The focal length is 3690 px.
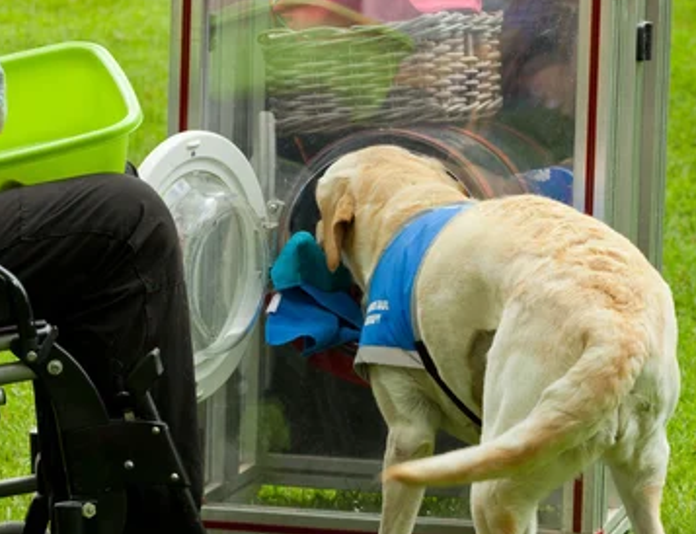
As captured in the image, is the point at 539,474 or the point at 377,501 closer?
the point at 539,474

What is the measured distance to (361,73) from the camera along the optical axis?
8770 millimetres

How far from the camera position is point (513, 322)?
7.36 meters

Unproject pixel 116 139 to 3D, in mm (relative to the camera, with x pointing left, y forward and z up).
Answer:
(440, 6993, 242)

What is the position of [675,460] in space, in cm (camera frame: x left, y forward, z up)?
(-92, 1042, -55)

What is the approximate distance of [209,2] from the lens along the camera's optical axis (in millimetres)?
8810

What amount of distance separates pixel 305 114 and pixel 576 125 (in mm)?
757

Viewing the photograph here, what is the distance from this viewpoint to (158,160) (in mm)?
7978

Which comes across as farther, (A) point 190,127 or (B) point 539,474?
(A) point 190,127

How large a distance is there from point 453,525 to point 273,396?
0.62 metres

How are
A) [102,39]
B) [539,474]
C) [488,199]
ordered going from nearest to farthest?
[539,474] < [488,199] < [102,39]

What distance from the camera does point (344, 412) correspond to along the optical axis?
9.25 meters

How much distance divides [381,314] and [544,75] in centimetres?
73

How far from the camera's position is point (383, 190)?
852cm

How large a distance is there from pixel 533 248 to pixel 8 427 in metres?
3.86

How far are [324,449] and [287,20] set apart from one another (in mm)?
1188

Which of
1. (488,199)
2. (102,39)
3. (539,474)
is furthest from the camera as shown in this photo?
(102,39)

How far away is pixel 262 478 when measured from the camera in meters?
9.43

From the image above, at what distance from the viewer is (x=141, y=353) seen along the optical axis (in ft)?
22.7

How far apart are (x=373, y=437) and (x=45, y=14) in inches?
583

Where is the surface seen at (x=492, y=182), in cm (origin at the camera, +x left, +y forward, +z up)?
(-34, 883, 20)

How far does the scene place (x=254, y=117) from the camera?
29.4 feet

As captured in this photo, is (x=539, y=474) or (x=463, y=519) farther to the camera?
(x=463, y=519)
